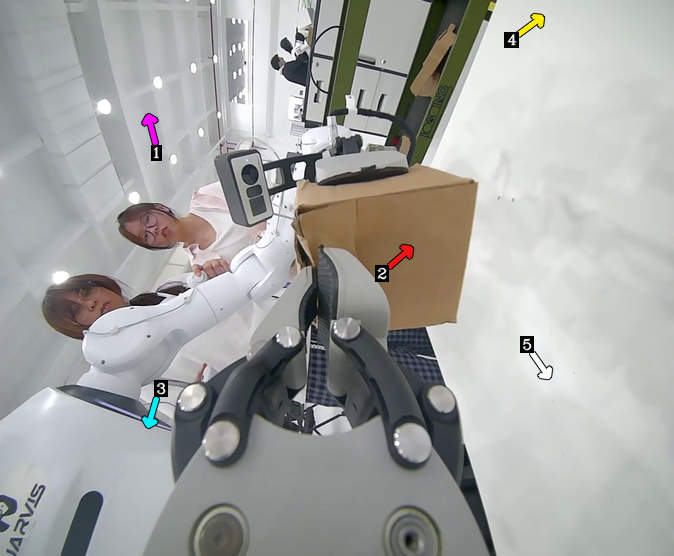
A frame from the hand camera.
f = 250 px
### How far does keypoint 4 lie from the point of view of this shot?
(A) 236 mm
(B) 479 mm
A

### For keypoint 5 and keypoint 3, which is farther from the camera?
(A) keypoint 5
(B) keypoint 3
B

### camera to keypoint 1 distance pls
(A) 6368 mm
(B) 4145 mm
B

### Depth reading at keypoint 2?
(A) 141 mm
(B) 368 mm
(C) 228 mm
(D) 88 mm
A

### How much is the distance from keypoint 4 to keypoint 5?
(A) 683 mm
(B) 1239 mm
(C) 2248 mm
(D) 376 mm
D

